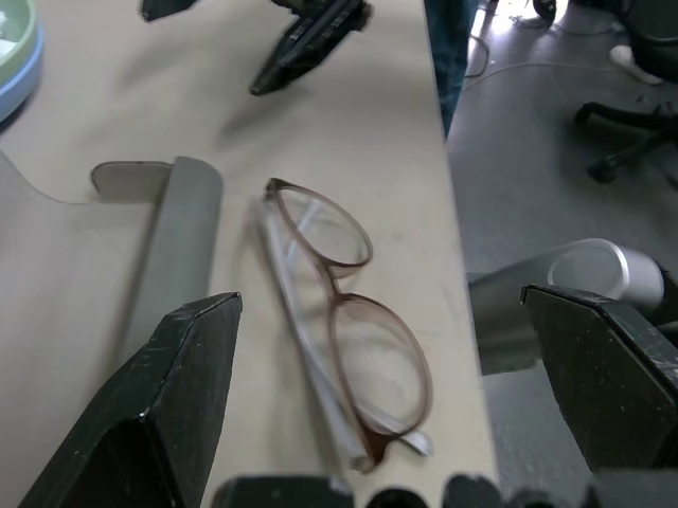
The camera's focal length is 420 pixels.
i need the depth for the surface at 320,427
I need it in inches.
Estimated at 6 inches.
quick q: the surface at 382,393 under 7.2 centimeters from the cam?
No.
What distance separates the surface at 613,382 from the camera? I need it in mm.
Its depth is about 71 millimeters.
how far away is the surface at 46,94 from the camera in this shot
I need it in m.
0.24 meters.
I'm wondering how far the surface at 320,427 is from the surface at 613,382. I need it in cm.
It comes to 10 centimeters.
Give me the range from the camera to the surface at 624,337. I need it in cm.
The depth is 7 centimeters.
